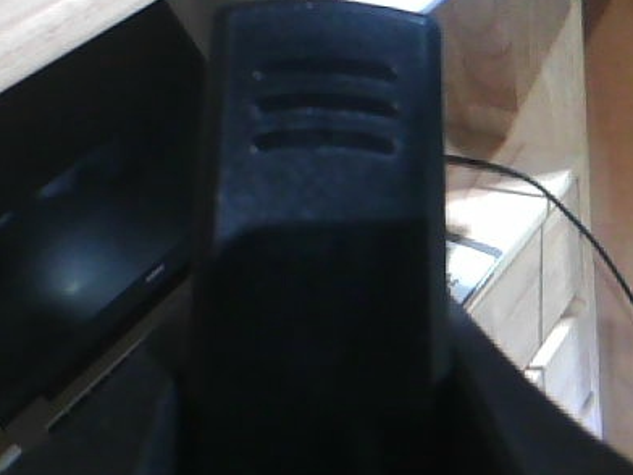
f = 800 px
<question>Given pixel <338, 343> and pixel <96, 312>, return the one farther from the camera.</question>
<answer>Pixel <96, 312>.</answer>
<question>I need to know if the black stapler at <317, 217> is closer than 2.1 in to the camera. Reply YES or NO.</question>
<answer>NO.</answer>
<question>Find the distance between pixel <412, 142> and the camera.</question>
<answer>3.8 in.</answer>
<question>Pixel <285, 18> or pixel <538, 128>, farther from camera?</question>
<answer>Pixel <538, 128>.</answer>
